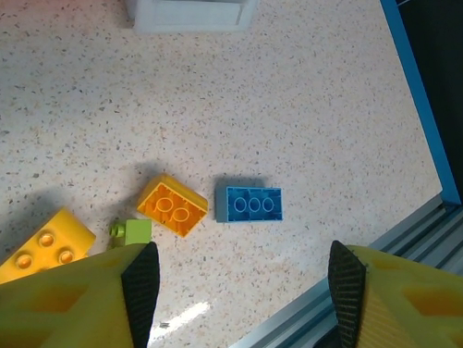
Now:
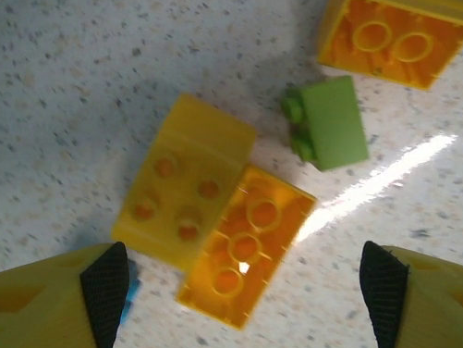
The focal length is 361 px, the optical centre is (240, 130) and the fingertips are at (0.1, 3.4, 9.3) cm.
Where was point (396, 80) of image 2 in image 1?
[171, 229]
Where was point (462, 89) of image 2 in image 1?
[201, 244]
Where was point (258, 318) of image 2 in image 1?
out of view
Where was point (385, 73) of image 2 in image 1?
[167, 224]
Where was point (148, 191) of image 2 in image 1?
[29, 252]
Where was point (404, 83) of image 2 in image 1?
[174, 232]
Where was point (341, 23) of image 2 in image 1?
[152, 194]
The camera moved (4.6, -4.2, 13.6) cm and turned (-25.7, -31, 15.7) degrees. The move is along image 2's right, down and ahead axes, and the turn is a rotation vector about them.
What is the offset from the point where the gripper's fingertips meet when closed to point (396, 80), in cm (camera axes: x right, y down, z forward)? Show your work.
Match in image 1: (171, 229)
Lens distortion: small
Without the rotation = (171, 229) rotated by (25.7, 31, -15.7) degrees = (381, 50)
Disparity in y = 50 − 80 = -30 px
Pixels from centre = 50 − 130 = -80 px
Depth = (focal length × move down − pixels from centre × move ahead) ÷ disparity = (361 × (-4.2) − (-80) × 13.6) ÷ (-30) = (-1516.2 − (-1088)) ÷ (-30) = -428.2 ÷ (-30) = 14.3 cm
Right of the camera = (x − centre x) × depth ÷ focal length = (396 − 240) × 14.3 ÷ 361 = 6.2 cm
Down from the camera = (y − centre y) × depth ÷ focal length = (80 − 130) × 14.3 ÷ 361 = -2.0 cm
From the fingertips = (right, down, depth) − fingertips = (6.2, -2.0, 14.3) − (0.1, 3.4, 9.3) = (6.1, -5.4, 5.0) cm
Would closing now pinch that exact spot? no
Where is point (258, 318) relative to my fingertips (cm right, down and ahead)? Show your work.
Match in image 1: out of view, so can't triangulate
Estimated depth ≈ 17.0 cm
Right of the camera = (x − centre x) × depth ÷ focal length = (258 − 240) × 17.0 ÷ 361 = 0.8 cm
Down from the camera = (y − centre y) × depth ÷ focal length = (318 − 130) × 17.0 ÷ 361 = 8.9 cm
From the fingertips = (right, down, depth) − fingertips = (0.8, 8.9, 17.0) − (0.1, 3.4, 9.3) = (0.7, 5.5, 7.7) cm
Would closing now pinch that exact spot? no
